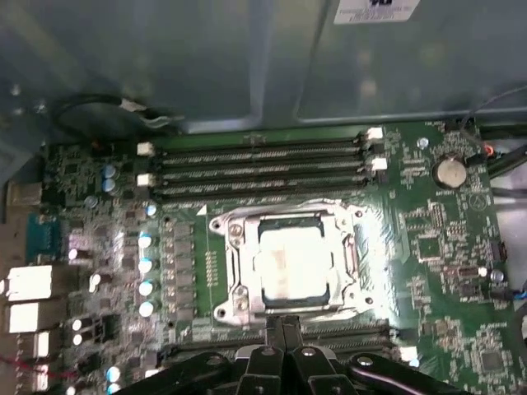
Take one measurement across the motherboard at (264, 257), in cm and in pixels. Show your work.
True span: about 30.7 cm
Edges: (25, 258), (505, 257)
Span in the image = sqrt((505 - 25)^2 + (258 - 257)^2) = 480 px
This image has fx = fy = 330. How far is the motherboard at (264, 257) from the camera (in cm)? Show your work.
Depth = focal length * true span / span in the image = 330 * 30.7 / 480 = 21.1 cm
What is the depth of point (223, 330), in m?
0.205
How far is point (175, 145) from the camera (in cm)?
22.4
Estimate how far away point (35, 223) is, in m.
0.206
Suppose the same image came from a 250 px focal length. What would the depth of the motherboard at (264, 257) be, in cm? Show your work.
Depth = focal length * true span / span in the image = 250 * 30.7 / 480 = 16.0 cm
